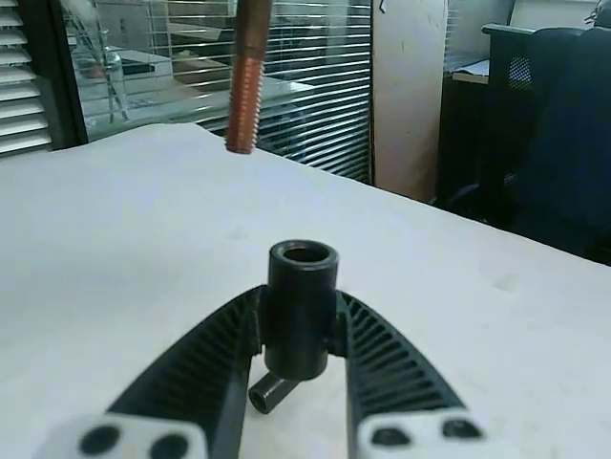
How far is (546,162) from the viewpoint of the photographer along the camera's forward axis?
64.3cm

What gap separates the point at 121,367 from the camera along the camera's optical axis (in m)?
0.277

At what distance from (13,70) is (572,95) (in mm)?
823

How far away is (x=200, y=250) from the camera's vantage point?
15.92 inches

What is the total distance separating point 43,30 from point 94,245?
0.456 meters

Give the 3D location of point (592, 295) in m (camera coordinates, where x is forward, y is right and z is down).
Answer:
(0.377, 0.243, 0.058)

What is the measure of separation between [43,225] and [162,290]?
6.93 inches

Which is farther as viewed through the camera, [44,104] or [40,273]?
[44,104]

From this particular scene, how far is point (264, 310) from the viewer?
0.130 metres

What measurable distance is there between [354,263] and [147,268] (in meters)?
0.184

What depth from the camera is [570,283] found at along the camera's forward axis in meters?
0.391

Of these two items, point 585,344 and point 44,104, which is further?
point 44,104

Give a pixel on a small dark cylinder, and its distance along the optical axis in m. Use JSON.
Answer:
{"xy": [270, 393], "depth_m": 0.261}

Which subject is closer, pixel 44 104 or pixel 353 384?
pixel 353 384

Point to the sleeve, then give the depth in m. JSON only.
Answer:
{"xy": [303, 304], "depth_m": 0.125}

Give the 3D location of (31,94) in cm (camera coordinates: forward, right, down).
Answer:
(67.4, -44.3, -21.2)

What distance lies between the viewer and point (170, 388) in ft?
0.291

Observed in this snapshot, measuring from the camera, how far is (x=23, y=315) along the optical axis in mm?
315

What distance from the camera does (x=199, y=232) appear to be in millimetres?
431
